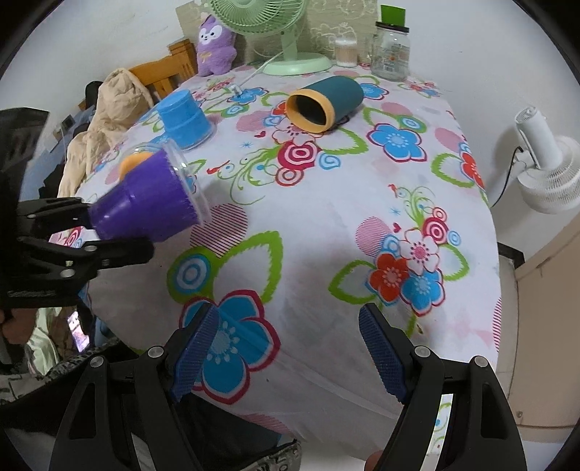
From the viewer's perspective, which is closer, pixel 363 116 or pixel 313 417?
pixel 313 417

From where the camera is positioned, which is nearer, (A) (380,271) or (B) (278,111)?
(A) (380,271)

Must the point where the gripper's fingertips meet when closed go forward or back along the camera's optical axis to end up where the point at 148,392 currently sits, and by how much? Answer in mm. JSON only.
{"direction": "back", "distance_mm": 79}

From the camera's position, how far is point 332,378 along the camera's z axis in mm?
133

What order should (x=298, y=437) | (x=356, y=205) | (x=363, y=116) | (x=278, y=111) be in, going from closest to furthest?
(x=298, y=437)
(x=356, y=205)
(x=363, y=116)
(x=278, y=111)

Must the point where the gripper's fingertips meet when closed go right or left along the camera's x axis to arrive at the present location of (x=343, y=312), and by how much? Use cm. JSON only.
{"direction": "right", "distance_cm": 3.9}

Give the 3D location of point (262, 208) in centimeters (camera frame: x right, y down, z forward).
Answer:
(-2.4, -3.7, 20.7)

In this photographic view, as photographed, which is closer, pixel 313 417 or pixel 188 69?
pixel 313 417

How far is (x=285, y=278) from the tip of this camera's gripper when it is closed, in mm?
45

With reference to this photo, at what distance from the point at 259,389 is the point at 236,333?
0.05 m

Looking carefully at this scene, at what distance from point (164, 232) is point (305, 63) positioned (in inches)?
19.10

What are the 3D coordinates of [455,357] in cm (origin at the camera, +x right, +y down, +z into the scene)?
(13.1, 8.5, 12.2)

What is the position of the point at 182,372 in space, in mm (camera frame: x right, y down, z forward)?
(-40, 47, 68)

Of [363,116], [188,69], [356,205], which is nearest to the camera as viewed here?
[356,205]

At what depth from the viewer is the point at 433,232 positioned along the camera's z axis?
17.3 cm

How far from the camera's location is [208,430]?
216 millimetres

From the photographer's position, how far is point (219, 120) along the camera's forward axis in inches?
12.20

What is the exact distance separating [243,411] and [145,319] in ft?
0.39

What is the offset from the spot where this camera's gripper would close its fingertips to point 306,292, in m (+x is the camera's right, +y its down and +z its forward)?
(0.013, -0.003, 0.036)

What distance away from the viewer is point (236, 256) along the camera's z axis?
0.19m

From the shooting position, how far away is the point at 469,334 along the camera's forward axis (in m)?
0.13

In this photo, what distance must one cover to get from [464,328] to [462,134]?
1.006 feet

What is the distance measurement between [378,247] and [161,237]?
0.17 metres

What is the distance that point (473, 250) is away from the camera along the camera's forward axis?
0.521ft

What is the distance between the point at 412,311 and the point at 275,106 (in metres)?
0.34

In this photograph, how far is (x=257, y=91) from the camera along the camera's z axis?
355 millimetres

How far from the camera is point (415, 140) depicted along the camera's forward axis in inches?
9.28
